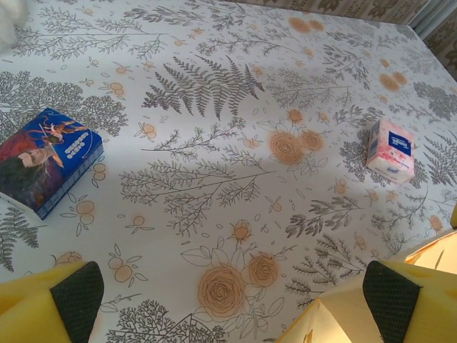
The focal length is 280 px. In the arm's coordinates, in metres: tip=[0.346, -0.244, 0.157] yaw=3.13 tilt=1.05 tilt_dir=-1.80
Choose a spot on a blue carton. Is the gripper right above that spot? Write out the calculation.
Blue carton: at (43, 161)
Spot straight below the gripper: (172, 313)
Offset right in the picture: about -0.108 m
Offset up in the picture: about 0.093 m
Picture right, in the arm's axes = (cos(yaw), sin(yaw)) = (cos(3.13), sin(3.13)) = (-1.000, 0.012)
Picture up, in the arm's axes = (-sin(yaw), cos(yaw)) = (-0.012, -1.000)
Move = offset right * picture right + offset up * picture up = -0.108 * (-1.000, 0.012) + 0.093 * (-0.012, -1.000) = (0.107, -0.094) m
Goal = tip + move = (0.346, -0.244) + (0.107, -0.094) = (0.453, -0.338) m
Distance to move = sqrt(0.107^2 + (-0.094)^2) = 0.142 m
Lined up (within 0.02 m)? 0.142 >= 0.02, so no
